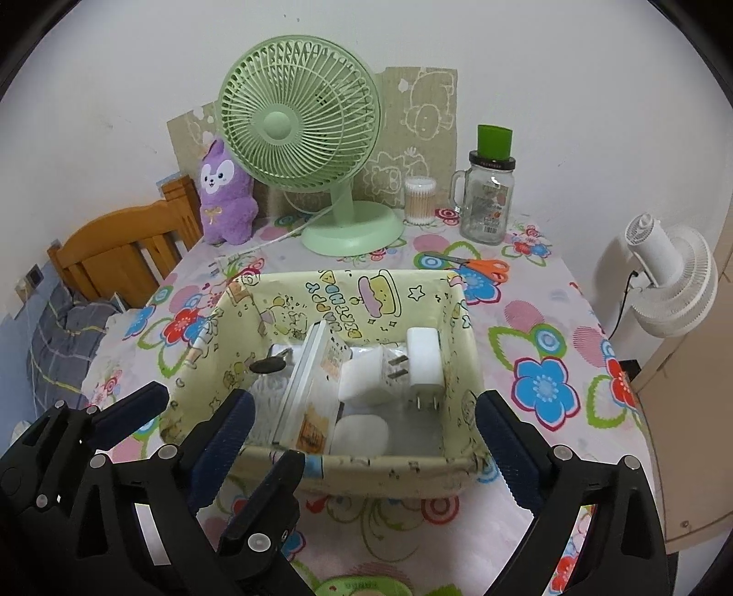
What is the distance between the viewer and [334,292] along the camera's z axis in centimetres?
23.4

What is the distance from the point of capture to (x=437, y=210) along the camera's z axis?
19.96 inches

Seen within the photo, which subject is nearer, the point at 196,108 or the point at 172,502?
the point at 172,502

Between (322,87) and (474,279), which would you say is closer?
(322,87)

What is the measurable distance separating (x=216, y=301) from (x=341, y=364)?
0.799ft

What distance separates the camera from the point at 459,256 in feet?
1.29

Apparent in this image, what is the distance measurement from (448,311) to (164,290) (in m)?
0.47

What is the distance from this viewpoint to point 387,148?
45.4 cm

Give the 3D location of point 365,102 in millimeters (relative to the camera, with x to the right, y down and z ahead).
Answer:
(1, -222, 235)

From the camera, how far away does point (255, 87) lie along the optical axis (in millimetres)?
220

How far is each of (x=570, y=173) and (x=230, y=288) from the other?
641 mm

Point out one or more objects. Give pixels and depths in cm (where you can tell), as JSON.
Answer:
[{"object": "yellow cartoon-print basket", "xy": [394, 477], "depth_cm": 11.5}, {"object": "purple plush", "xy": [225, 197], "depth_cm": 43.5}, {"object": "wooden chair", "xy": [124, 248]}, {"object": "flat white box", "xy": [316, 381], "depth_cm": 20.9}, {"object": "green desk fan", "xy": [298, 124], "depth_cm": 24.9}, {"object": "cotton-swab tub", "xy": [419, 200], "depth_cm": 43.7}]

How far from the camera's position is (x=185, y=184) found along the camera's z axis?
47.6 centimetres

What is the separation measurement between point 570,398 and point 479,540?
162mm

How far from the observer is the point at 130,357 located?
0.31 m

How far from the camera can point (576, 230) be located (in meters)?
0.51

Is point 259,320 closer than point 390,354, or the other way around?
point 390,354

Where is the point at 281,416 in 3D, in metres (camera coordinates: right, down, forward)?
(-0.058, 0.072, 0.183)
